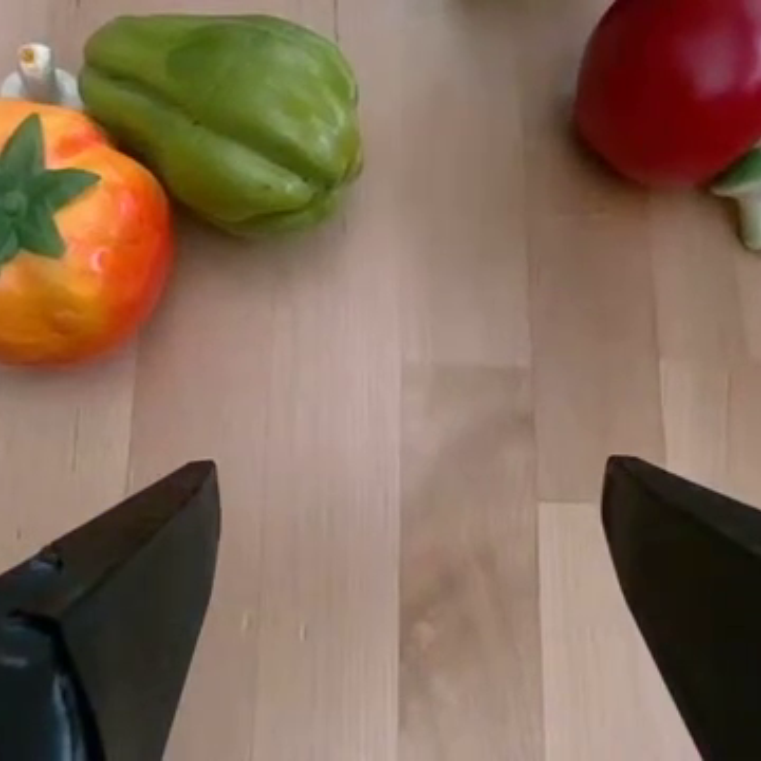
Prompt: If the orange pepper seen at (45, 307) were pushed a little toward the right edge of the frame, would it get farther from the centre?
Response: No.

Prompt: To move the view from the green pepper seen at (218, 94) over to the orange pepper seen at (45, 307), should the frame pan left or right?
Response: Left.

